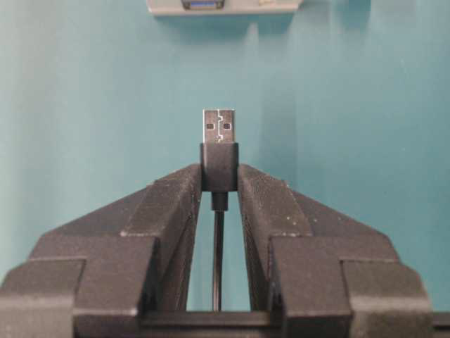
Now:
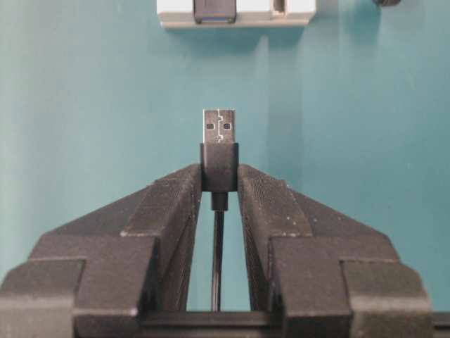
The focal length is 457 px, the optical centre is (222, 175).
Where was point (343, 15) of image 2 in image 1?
[333, 1]
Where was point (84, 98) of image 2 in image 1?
[71, 85]
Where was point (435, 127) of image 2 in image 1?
[428, 115]
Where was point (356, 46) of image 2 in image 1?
[347, 33]
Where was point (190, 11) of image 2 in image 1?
out of view
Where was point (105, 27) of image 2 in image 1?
[92, 15]
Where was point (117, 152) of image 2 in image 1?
[104, 140]
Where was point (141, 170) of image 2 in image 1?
[129, 159]
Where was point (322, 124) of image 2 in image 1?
[313, 112]
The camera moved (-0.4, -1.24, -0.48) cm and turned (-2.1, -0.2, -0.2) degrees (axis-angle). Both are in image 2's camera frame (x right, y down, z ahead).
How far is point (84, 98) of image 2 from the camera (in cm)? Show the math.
Match in image 1: (71, 85)
Lens distortion: small
Corrected for the turn = (71, 85) rotated by (2.1, 0.2, 0.2) degrees = (72, 67)
Parallax in y = 67 − 98 = -31 px
Pixels from centre = 67 − 175 = -108 px
Depth = (focal length × move down − pixels from centre × move ahead) / parallax = (457 × (-1.24) − (-108) × (-0.48)) / (-31) = (-566.68 − 51.84) / (-31) = -618.52 / (-31) = 20.0 cm
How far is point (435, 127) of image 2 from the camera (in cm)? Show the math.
Match in image 1: (428, 115)
Lens distortion: small
Corrected for the turn = (428, 115) rotated by (2.1, 0.2, 0.2) degrees = (431, 98)
Parallax in y = 98 − 127 = -29 px
Pixels from centre = 98 − 175 = -77 px
Depth = (focal length × move down − pixels from centre × move ahead) / parallax = (457 × (-1.24) − (-77) × (-0.48)) / (-29) = (-566.68 − 36.96) / (-29) = -603.64 / (-29) = 20.8 cm
